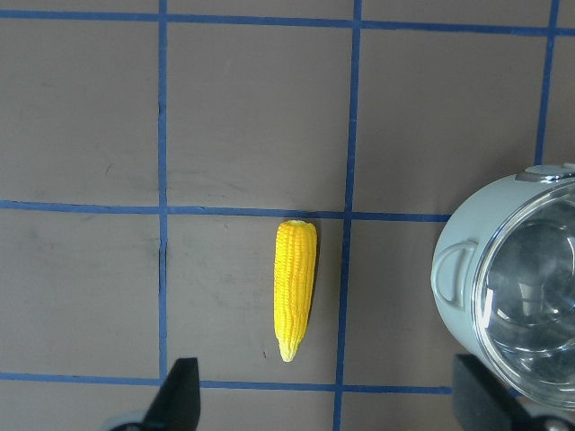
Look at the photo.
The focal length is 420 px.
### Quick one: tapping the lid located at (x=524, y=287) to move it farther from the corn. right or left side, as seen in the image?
Left.

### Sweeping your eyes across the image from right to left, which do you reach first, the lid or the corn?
The lid.

